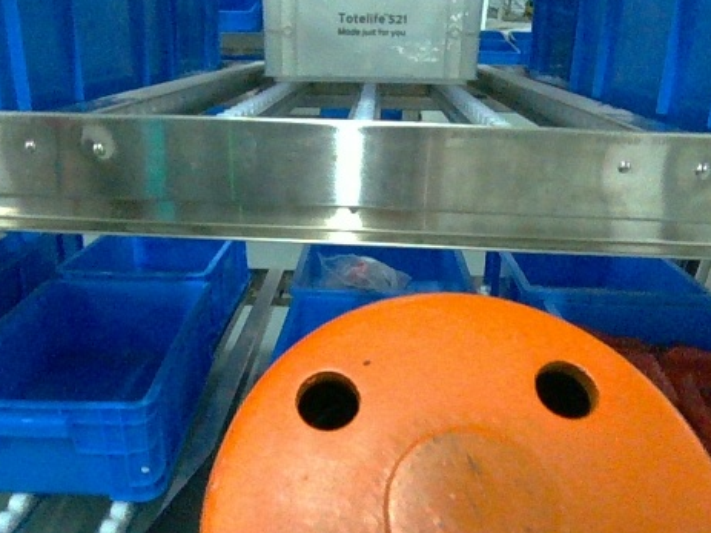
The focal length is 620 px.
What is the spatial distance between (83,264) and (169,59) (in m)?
0.617

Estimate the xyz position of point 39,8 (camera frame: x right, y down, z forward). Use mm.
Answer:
(-279, -228, 535)

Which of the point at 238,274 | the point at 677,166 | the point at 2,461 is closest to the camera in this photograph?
the point at 677,166

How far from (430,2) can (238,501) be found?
1108mm

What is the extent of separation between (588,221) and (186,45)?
34.05 inches

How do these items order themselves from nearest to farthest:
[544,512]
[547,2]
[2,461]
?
[544,512] < [2,461] < [547,2]

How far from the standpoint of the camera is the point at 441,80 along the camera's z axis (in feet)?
3.649

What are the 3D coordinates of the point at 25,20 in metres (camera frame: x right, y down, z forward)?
(-0.282, -0.210, 0.517)

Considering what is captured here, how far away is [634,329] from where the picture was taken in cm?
115.0

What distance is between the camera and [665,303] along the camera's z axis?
3.741ft

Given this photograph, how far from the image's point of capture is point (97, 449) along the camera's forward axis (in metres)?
0.802

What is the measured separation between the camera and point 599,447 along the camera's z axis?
0.076m

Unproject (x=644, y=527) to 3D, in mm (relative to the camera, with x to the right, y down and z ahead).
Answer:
(33, 30, 71)

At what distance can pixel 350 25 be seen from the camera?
108.1 centimetres

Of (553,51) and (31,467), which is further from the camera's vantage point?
(553,51)

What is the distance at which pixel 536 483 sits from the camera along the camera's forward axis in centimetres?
7.3

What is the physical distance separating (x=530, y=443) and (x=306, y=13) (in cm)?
110.5

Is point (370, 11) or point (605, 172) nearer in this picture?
point (605, 172)

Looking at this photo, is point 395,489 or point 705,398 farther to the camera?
point 705,398

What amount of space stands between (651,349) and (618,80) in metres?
0.579

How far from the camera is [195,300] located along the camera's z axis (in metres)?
1.166

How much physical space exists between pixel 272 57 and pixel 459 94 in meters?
0.348

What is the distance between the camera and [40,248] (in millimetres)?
1390
